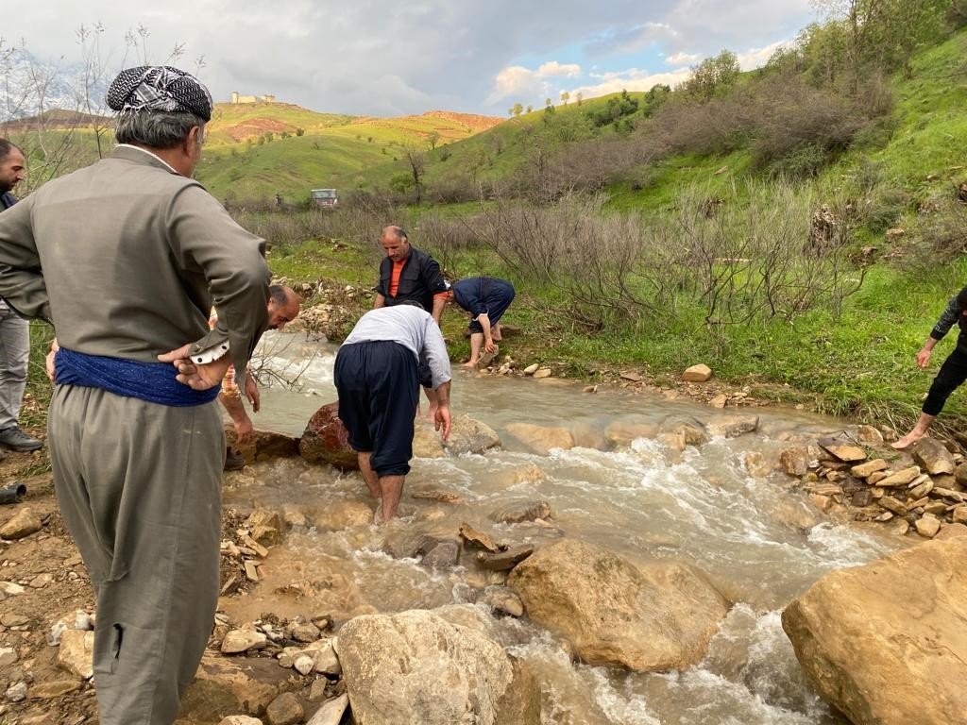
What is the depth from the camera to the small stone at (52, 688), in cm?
217.2
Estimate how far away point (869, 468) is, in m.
4.895
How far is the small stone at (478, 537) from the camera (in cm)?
376.8
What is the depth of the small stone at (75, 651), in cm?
231.1
